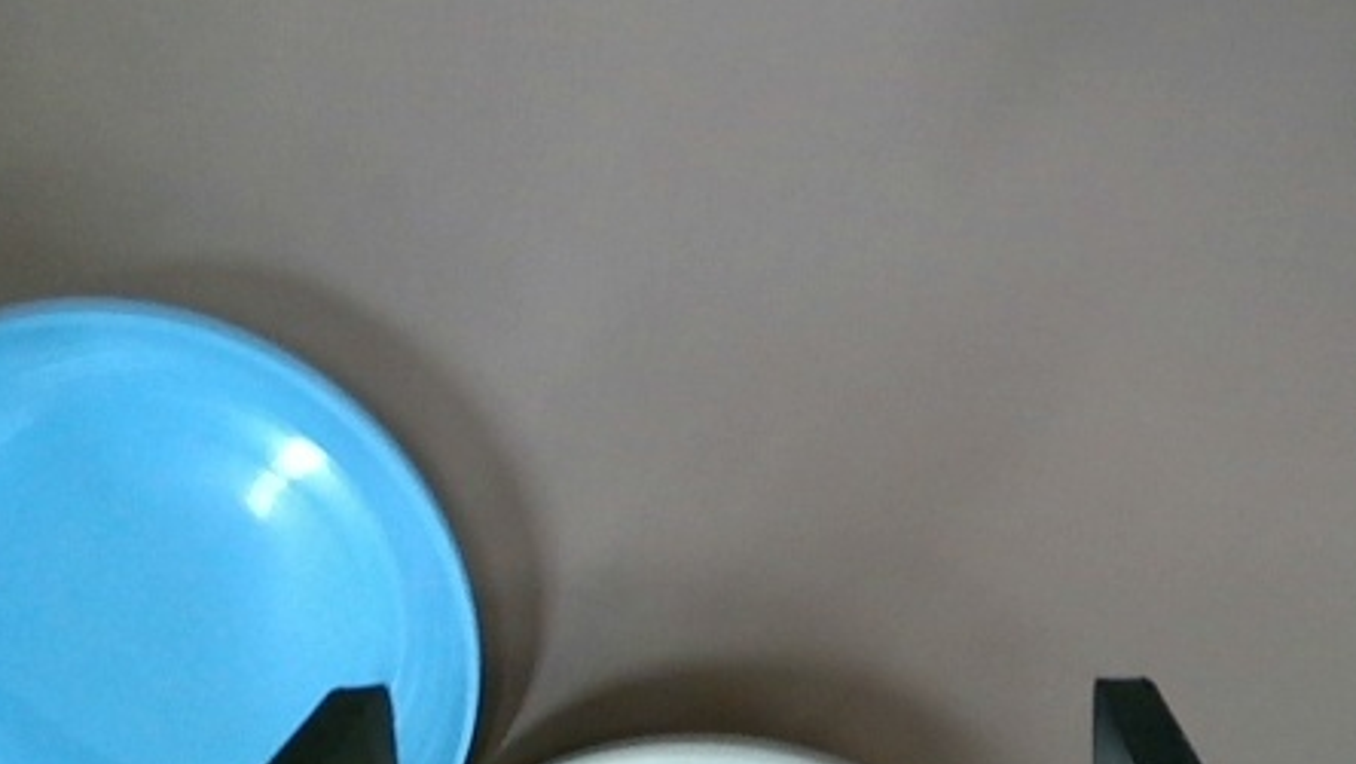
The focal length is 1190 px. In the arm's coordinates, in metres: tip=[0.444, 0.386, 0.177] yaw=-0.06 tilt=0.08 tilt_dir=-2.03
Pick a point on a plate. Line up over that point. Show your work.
Plate: at (126, 533)
Where the gripper would land: (797, 365)
Offset right in the image ≈ -0.193 m
Offset up in the image ≈ -0.045 m
Image right, in the arm's axes = (cos(yaw), sin(yaw)) = (cos(-0.06), sin(-0.06)) = (0.998, -0.060)
Image up, in the arm's axes = (-sin(yaw), cos(yaw)) = (0.060, 0.998)
Move = offset right * image right + offset up * image up = -0.193 * (0.998, -0.060) + (-0.045) * (0.060, 0.998) = (-0.195, -0.033) m
Target = tip + move = (0.444, 0.386) + (-0.195, -0.033) = (0.249, 0.353) m
Distance to move = sqrt((-0.195)^2 + (-0.033)^2) = 0.198 m
Already lined up (within 0.02 m)? 0.198 >= 0.02, so no
